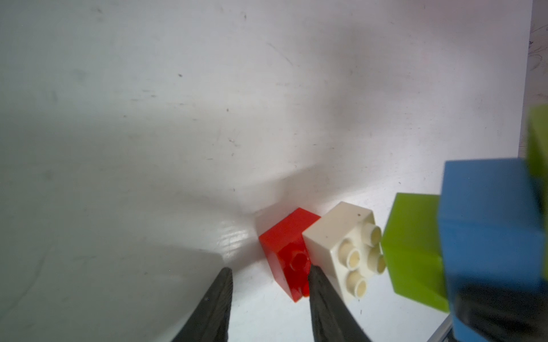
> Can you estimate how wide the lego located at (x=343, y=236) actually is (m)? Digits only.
0.031
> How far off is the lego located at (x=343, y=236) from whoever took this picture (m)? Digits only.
0.080
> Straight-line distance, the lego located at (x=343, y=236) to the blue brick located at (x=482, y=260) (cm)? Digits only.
4.2
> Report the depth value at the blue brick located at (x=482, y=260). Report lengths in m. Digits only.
0.061
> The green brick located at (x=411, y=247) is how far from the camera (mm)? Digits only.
76
